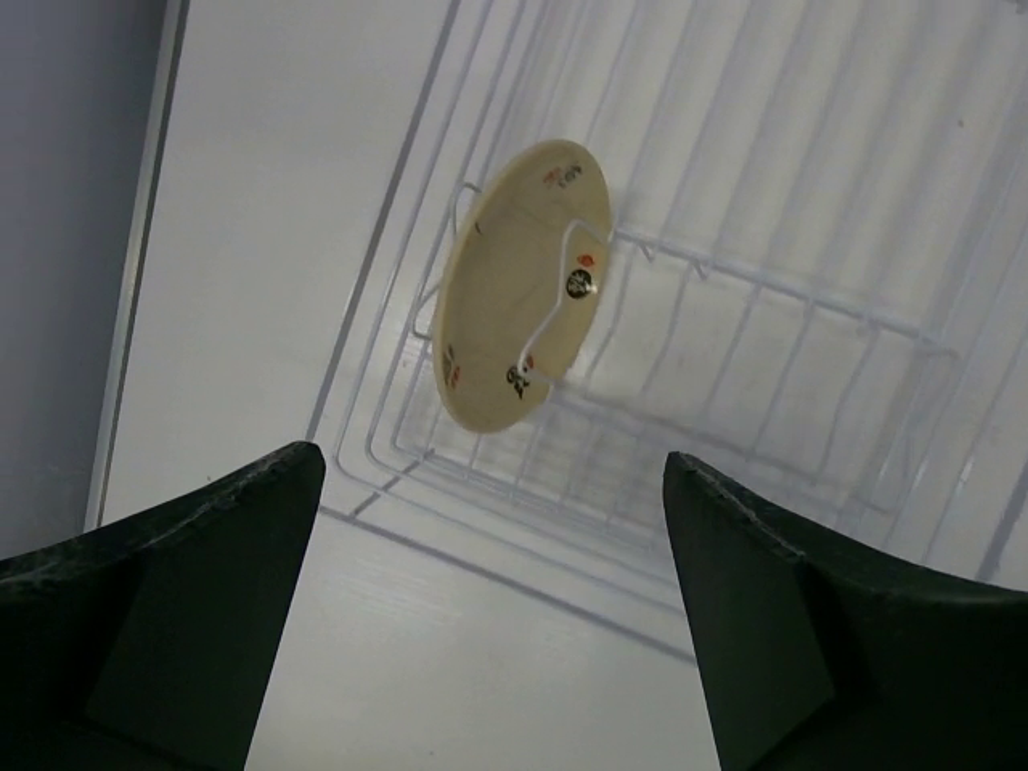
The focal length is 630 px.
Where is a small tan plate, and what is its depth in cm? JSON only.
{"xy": [498, 289], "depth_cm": 31.9}
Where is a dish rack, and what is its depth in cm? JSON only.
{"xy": [811, 322], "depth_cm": 36.9}
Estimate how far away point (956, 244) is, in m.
0.355
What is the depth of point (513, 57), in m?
0.391
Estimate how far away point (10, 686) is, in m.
0.060
